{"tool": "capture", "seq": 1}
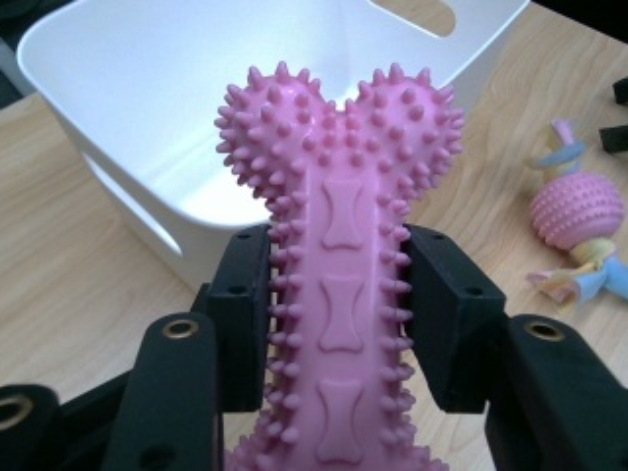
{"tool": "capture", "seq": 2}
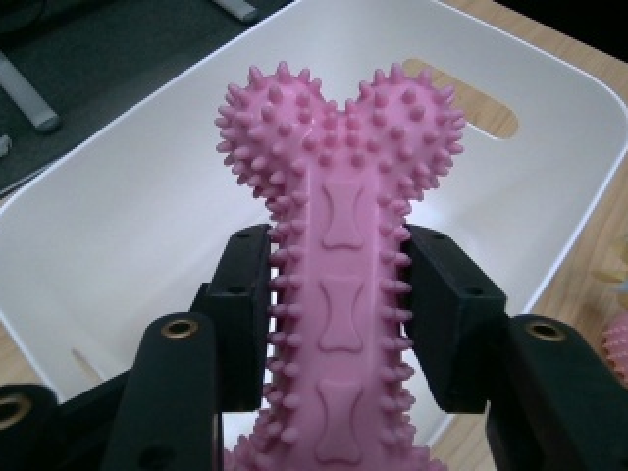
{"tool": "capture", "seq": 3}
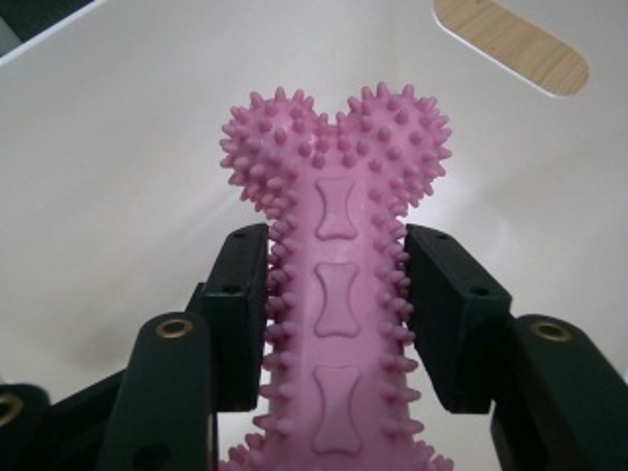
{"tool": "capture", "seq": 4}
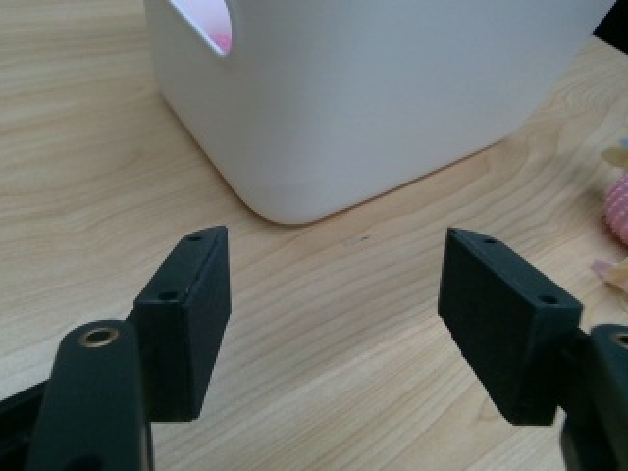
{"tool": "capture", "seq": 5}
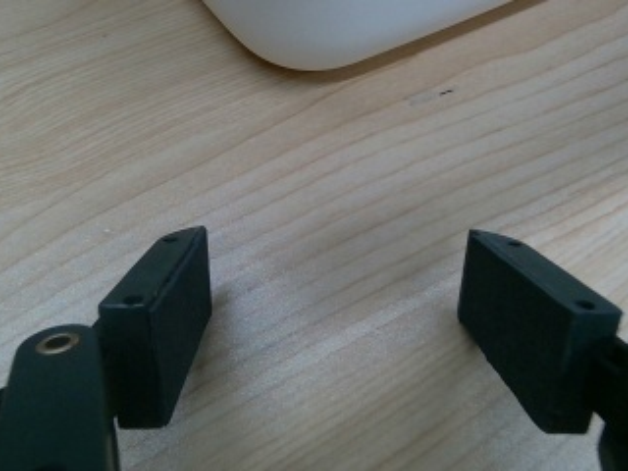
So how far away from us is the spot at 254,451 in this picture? Approximately 0.094 metres.
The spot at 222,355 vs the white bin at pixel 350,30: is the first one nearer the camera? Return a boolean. True
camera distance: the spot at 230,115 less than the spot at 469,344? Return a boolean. False
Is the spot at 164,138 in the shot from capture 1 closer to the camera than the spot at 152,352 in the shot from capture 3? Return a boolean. False
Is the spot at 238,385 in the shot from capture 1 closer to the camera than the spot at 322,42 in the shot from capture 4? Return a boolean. True
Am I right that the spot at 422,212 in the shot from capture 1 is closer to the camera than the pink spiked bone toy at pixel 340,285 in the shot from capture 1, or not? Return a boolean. False
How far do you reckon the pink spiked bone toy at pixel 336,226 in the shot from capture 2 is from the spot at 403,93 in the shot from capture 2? Approximately 0.031 metres.
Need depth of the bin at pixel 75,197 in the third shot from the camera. Approximately 0.178 metres.
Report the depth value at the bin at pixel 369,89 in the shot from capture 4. Approximately 0.173 metres.
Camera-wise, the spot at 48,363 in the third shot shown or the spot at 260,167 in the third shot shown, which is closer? The spot at 260,167 in the third shot shown.
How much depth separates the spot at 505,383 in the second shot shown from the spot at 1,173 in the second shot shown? Approximately 1.081 metres.
